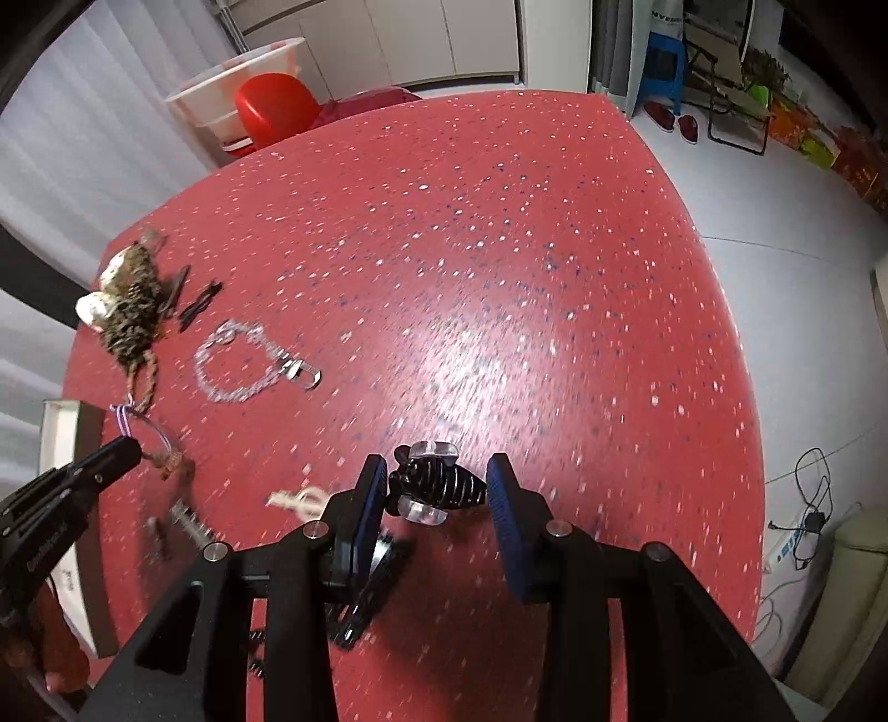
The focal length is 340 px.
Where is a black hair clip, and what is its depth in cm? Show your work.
Position in the image: (427, 485)
Edge pixels: (434, 525), (439, 442)
Span in pixels = √((439 - 434)² + (525 - 442)²) = 83 px
True span ≈ 3.1 cm
Depth = focal length × true span / span in pixels = 340 × 3.1 / 83 = 12.7 cm
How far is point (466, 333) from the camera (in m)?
0.18
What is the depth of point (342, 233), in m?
0.22
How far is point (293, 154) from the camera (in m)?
0.27
